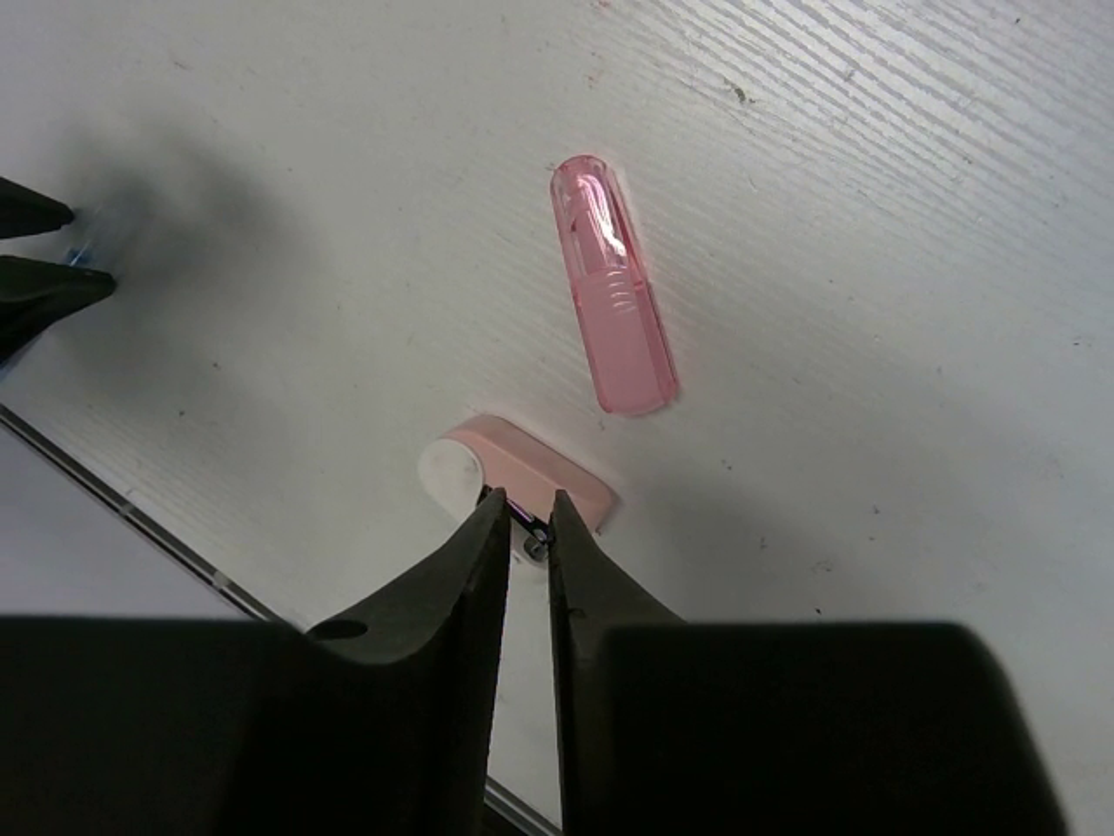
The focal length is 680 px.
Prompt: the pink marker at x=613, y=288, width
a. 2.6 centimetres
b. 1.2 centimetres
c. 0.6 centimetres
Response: a. 2.6 centimetres

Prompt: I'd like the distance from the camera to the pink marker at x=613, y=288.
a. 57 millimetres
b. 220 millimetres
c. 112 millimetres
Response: b. 220 millimetres

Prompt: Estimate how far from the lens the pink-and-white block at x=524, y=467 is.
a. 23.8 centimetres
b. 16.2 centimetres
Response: a. 23.8 centimetres

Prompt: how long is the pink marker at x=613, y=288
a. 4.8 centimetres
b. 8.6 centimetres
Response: b. 8.6 centimetres

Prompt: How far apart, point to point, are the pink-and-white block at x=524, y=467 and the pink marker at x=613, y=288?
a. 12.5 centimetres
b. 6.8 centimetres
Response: b. 6.8 centimetres

